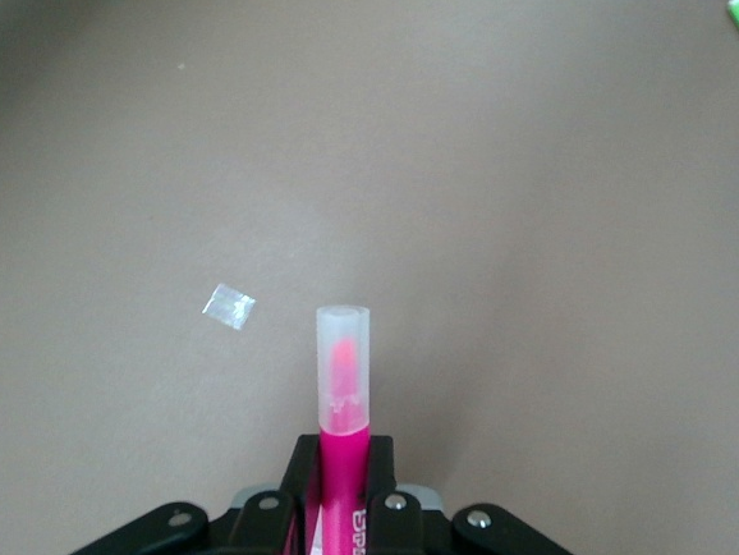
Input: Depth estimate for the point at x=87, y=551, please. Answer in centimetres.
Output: 9.9 cm
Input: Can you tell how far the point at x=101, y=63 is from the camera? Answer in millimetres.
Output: 377 mm
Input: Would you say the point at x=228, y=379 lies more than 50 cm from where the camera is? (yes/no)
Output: no
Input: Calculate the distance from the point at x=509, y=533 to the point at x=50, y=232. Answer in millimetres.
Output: 367 mm
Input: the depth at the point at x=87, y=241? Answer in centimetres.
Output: 35.4 cm
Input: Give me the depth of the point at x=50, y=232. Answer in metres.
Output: 0.351 m
